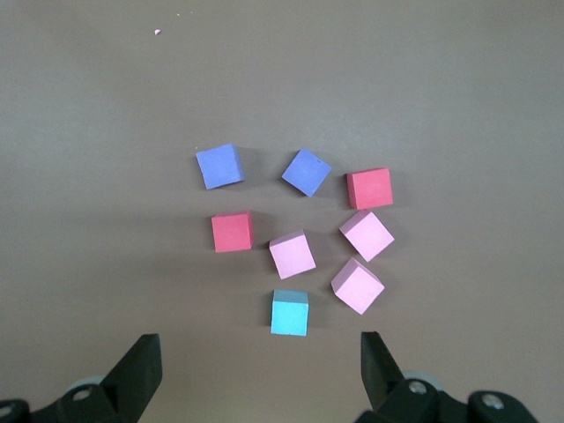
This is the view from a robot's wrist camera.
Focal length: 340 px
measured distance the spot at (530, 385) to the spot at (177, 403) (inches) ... 27.1
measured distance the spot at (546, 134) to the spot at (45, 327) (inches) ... 38.7
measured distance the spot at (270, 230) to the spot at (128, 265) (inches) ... 10.7
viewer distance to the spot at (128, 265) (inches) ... 24.7
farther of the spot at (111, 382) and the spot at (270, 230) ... spot at (270, 230)
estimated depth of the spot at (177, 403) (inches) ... 26.1
